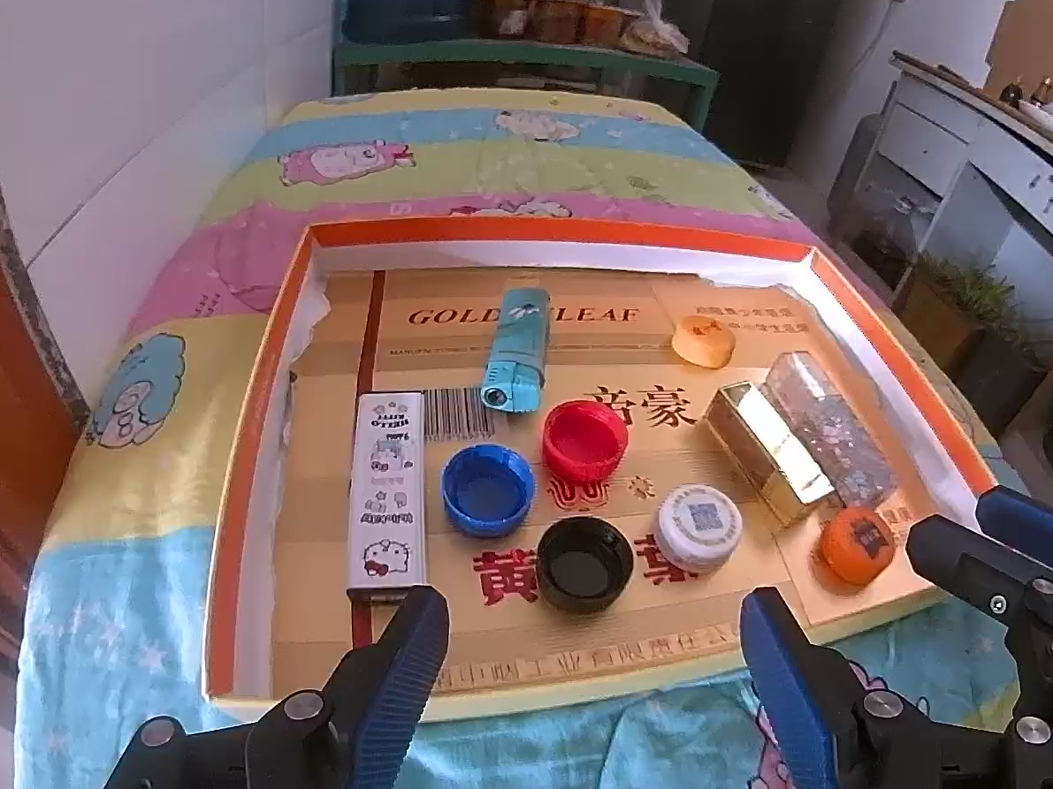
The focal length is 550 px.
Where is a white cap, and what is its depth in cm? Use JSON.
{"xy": [698, 523], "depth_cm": 17.8}
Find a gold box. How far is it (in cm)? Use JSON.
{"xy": [773, 458], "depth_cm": 19.9}
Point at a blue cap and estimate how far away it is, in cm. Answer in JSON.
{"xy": [487, 482], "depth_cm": 18.1}
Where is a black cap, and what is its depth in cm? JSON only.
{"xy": [586, 558], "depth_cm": 17.3}
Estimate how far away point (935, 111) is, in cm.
99.9
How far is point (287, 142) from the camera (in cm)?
39.0
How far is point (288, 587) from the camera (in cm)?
14.7
